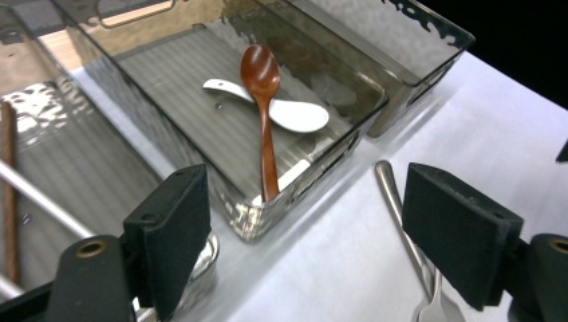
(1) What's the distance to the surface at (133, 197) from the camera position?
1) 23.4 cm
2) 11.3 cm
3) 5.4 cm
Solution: 1) 23.4 cm
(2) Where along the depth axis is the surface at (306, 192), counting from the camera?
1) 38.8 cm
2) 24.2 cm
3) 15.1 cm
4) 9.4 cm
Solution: 2) 24.2 cm
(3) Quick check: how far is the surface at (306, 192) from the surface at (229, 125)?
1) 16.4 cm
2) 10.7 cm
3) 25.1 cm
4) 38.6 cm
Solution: 2) 10.7 cm
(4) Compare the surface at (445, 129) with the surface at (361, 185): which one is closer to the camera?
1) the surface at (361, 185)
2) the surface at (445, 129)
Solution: 1) the surface at (361, 185)
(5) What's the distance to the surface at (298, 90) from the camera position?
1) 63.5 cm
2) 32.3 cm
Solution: 2) 32.3 cm
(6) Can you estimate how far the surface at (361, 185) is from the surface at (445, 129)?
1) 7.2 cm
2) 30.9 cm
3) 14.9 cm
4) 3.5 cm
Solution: 3) 14.9 cm
